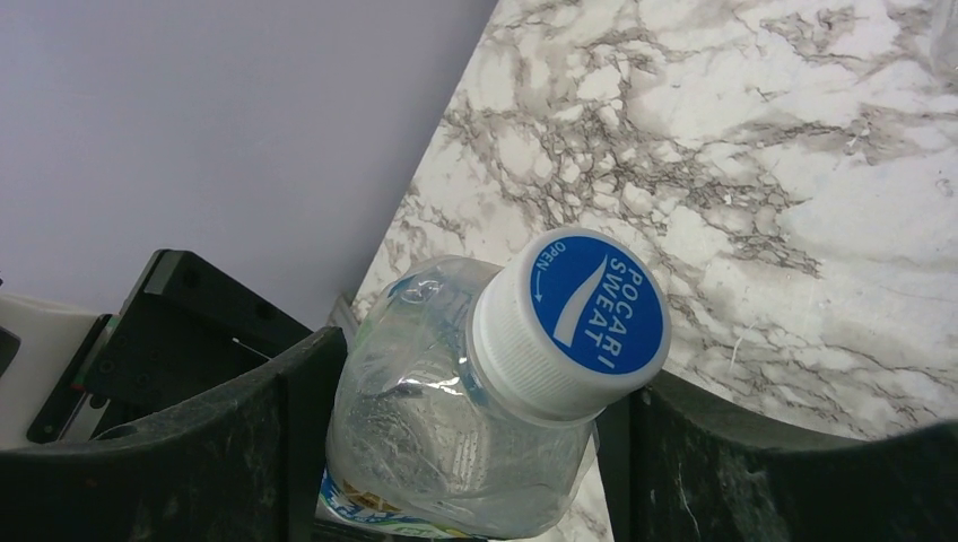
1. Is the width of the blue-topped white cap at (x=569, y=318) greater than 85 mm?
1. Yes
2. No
2
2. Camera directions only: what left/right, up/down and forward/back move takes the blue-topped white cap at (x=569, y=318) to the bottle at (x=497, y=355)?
Left: 13 mm, then down: 7 mm, then forward: 5 mm
